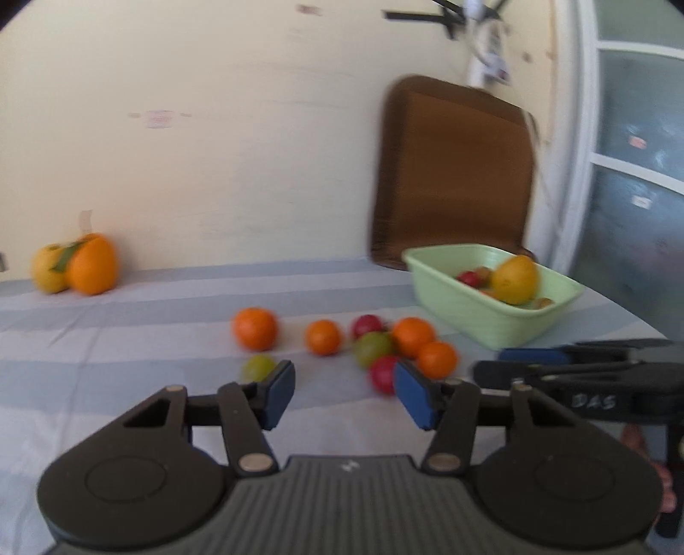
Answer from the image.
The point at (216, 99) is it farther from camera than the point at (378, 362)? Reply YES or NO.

YES

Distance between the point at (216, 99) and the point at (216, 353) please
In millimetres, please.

Just about 338 mm.

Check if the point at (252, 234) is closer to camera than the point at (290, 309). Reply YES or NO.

NO

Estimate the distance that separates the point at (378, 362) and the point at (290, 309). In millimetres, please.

It's about 138 mm.

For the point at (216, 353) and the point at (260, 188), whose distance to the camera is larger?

The point at (260, 188) is farther.

